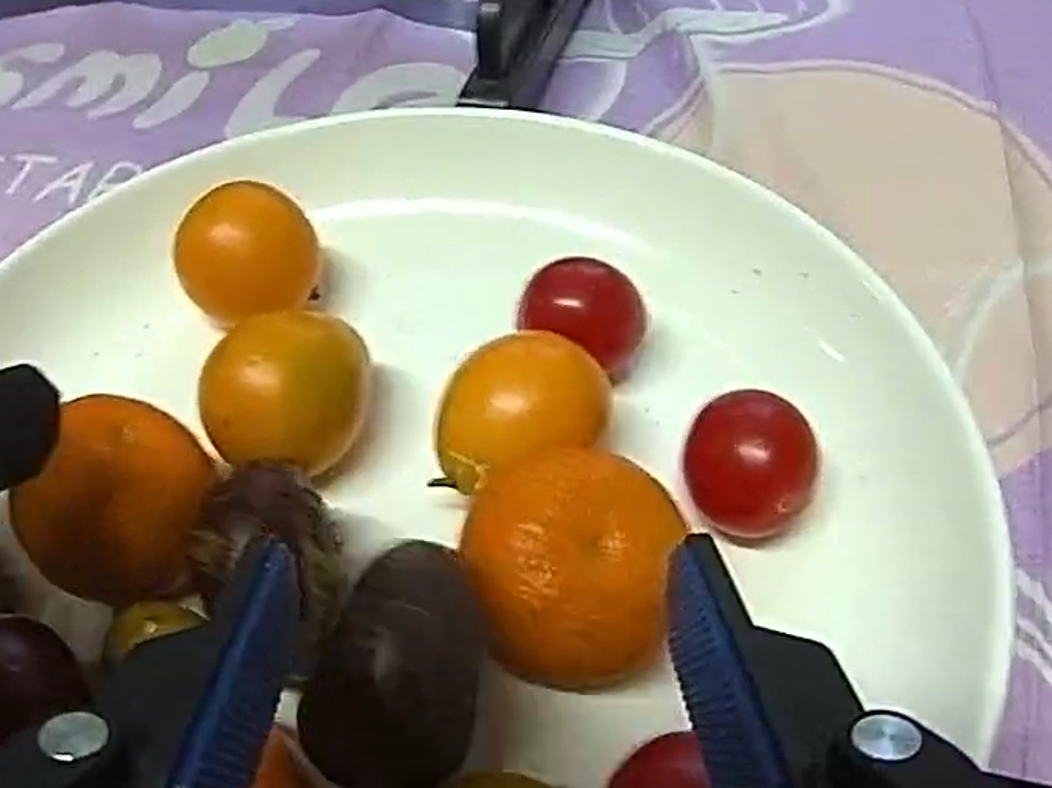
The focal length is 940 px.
1. To slide the red tomato seen at (753, 447) until it touches the cherry tomato seen at (584, 302), which way, right or left, must the red tomato seen at (753, 447) be pushed as seen in the image?
a. right
b. left
b
2. If something is placed just right of the cherry tomato seen at (584, 302) in the picture, is it on the side of the cherry tomato seen at (584, 302) that faces the red tomato seen at (753, 447)?
a. yes
b. no
a
3. After rotating the image 180 degrees, would the red tomato seen at (753, 447) be shown higher than the cherry tomato seen at (584, 302)?
a. yes
b. no
a
